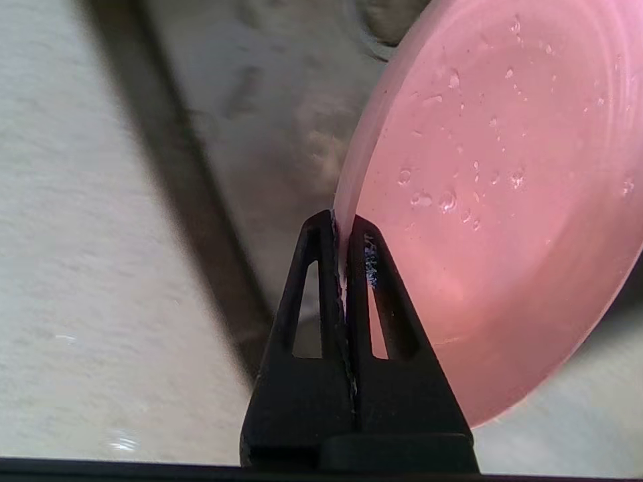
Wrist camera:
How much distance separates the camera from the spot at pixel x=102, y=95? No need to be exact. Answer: About 22 centimeters.
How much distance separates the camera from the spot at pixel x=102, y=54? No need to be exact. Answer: About 21 centimeters.
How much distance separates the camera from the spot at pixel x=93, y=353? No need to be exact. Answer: About 23 centimeters.
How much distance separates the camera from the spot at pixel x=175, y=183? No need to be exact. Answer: About 23 centimeters.
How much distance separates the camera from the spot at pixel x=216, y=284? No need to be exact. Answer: About 25 centimeters.
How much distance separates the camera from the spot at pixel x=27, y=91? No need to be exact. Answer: About 21 centimeters.
